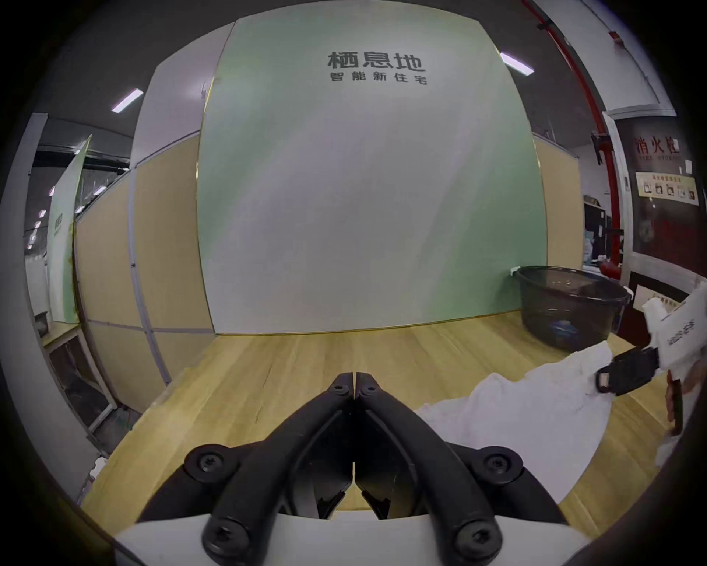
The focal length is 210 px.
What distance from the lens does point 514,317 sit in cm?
53.1

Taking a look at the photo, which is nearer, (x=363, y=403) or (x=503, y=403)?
(x=363, y=403)

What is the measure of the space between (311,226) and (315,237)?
31 mm

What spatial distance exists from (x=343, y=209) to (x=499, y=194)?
0.472 meters

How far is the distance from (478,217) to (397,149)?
0.957 feet

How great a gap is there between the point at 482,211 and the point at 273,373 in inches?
26.61

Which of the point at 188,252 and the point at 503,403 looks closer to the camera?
the point at 503,403

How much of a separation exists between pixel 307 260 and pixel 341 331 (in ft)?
0.688

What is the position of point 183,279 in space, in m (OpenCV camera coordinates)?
(-0.537, -0.014, 0.521)

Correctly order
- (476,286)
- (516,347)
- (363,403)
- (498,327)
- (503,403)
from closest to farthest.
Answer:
(363,403) → (503,403) → (516,347) → (498,327) → (476,286)

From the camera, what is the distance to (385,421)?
66 mm

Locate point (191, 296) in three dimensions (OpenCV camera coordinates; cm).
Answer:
(-51.2, 4.1, 53.3)

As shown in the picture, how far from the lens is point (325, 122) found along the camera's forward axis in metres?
0.449

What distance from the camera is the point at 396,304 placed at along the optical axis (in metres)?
0.551

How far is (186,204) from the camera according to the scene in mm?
475

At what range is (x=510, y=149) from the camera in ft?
1.515

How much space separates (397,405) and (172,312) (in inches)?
31.42

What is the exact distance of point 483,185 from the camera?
490mm

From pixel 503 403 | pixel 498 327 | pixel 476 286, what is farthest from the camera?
pixel 476 286

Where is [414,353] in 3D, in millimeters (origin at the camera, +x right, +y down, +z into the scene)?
(135, 156, 438)

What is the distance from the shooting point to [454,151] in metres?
0.472

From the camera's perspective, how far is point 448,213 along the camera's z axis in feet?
1.661

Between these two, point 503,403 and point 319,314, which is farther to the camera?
point 319,314
